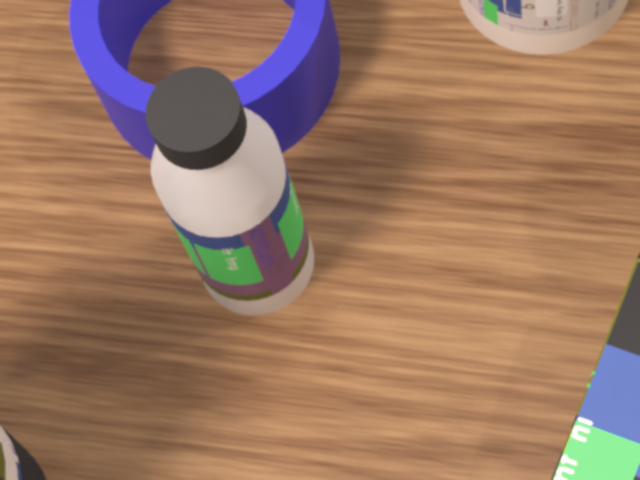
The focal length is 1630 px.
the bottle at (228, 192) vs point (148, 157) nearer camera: the bottle at (228, 192)
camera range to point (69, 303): 25 inches
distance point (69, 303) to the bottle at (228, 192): 5 inches
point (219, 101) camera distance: 20 inches
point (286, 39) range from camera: 24 inches
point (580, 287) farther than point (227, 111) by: 4 inches
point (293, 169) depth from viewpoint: 25 inches
